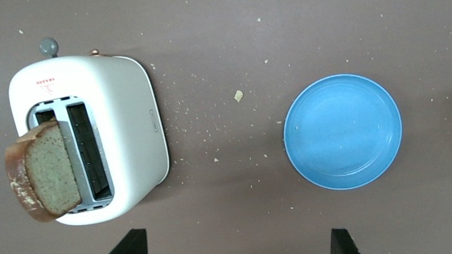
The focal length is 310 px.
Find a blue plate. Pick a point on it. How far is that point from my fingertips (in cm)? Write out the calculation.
Where the fingertips would meet: pixel (240, 235), depth ≈ 16.4 cm
Blue plate: pixel (343, 130), depth ≈ 54.0 cm
Forward = object depth - fingertip depth = 54.0 - 16.4 = 37.6 cm
Right of the fingertips ≈ 15.5 cm
Down from the fingertips ≈ -4.0 cm
Distance = sqrt(forward^2 + right^2 + down^2) = sqrt(37.6^2 + 15.5^2 + (-4.0)^2) = 40.9 cm
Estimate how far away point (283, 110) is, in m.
0.542
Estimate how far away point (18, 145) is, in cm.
33.4
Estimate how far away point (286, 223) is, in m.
0.573
